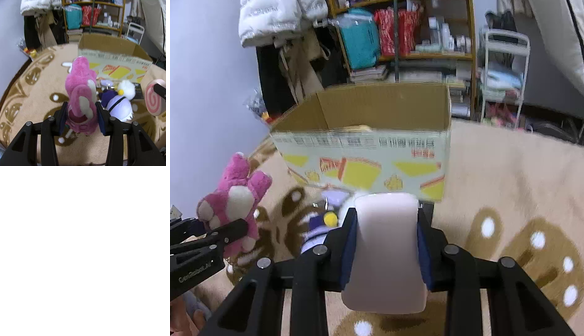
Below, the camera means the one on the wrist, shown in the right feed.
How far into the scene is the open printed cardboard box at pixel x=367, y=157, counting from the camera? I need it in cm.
22.0 centimetres
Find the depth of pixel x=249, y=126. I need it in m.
1.047 metres
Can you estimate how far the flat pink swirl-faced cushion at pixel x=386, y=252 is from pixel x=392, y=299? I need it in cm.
2.9 centimetres
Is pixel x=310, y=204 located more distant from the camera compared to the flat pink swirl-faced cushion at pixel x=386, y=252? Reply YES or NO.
YES
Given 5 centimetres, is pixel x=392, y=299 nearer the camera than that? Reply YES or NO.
NO
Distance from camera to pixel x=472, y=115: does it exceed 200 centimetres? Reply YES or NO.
NO
